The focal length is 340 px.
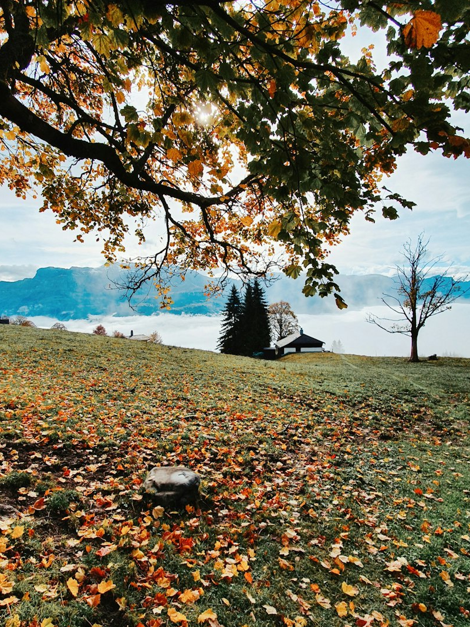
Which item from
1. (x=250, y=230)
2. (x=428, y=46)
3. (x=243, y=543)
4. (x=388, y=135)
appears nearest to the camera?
(x=428, y=46)

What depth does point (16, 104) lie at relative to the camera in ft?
13.8

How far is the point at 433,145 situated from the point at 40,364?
14.1 m

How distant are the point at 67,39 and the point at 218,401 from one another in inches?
365

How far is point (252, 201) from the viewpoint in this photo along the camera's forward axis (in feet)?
26.5

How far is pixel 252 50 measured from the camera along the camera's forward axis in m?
2.44

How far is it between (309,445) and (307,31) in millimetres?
7119

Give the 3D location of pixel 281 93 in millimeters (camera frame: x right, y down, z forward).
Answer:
(335, -1593, 2503)

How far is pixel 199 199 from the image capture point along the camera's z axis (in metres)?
6.16

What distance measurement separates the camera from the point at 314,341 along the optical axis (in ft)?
215

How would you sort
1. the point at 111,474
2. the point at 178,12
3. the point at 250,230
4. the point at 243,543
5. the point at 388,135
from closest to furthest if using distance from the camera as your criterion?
the point at 178,12, the point at 388,135, the point at 243,543, the point at 111,474, the point at 250,230

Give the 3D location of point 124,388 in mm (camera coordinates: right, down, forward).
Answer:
(-3555, 2425, 10527)

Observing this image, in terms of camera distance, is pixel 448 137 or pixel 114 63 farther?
pixel 114 63

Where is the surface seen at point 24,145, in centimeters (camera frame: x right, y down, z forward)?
(-473, -373, 749)

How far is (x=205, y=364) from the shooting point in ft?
60.8

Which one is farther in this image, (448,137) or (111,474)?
(111,474)

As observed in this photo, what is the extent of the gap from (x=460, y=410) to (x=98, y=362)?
14.5 m

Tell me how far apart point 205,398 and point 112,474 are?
560 centimetres

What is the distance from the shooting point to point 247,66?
4.67 metres

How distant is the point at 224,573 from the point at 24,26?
7210 mm

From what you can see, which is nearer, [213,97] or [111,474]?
[213,97]

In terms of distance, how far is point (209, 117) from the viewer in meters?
4.31

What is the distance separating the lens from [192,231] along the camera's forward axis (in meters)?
9.44
